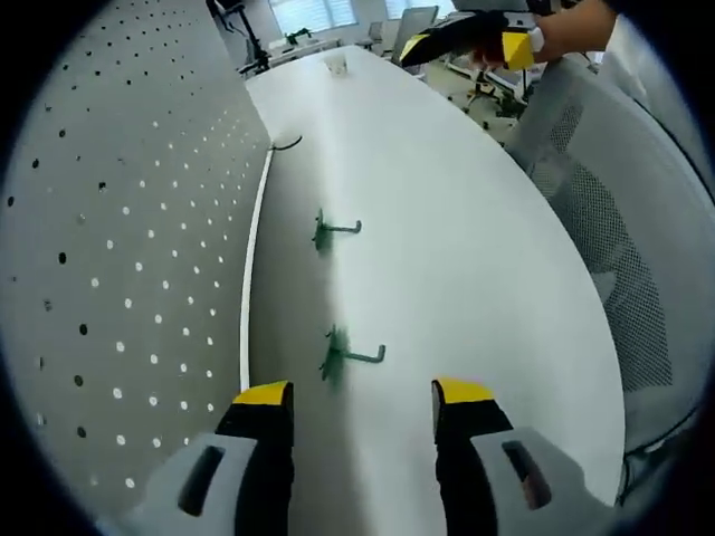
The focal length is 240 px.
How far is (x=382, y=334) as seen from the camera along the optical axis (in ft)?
0.59

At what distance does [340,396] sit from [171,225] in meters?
0.18

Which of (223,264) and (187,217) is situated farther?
(223,264)

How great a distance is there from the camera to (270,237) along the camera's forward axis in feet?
0.84

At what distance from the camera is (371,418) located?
5.95 inches

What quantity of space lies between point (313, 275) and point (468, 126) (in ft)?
1.09

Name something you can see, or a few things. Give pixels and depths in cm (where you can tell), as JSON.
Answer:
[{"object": "small black hook", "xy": [286, 146], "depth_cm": 35.6}, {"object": "upright white pegboard", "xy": [123, 257]}, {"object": "mesh chair", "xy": [603, 212]}]

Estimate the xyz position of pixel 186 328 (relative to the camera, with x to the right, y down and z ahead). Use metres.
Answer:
(-0.121, 0.039, 0.128)

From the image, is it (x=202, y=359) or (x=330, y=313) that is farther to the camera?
(x=330, y=313)

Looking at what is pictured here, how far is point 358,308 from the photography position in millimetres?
195

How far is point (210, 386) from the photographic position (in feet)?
0.44

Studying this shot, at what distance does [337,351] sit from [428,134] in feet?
1.04

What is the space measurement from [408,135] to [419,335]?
0.931ft

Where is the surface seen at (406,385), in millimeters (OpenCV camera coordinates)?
(34, 84, 158)

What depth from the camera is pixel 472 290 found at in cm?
18.2

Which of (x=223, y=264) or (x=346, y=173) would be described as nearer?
(x=223, y=264)

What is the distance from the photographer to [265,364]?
18.6 cm

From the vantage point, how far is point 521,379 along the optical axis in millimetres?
139
